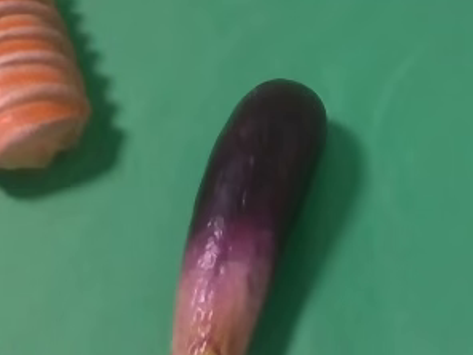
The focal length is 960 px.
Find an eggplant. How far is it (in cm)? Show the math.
Pixel: (267, 151)
Endpoints: (183, 262), (265, 292)
Apparent size = sqrt((265 - 183)^2 + (292 - 262)^2) = 87 px
Real size: about 3.4 cm
Depth = focal length * real size / apparent size = 960 * 3.4 / 87 = 37.5 cm
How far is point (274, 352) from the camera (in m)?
0.38
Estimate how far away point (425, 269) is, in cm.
40.6
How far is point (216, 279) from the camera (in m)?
0.37
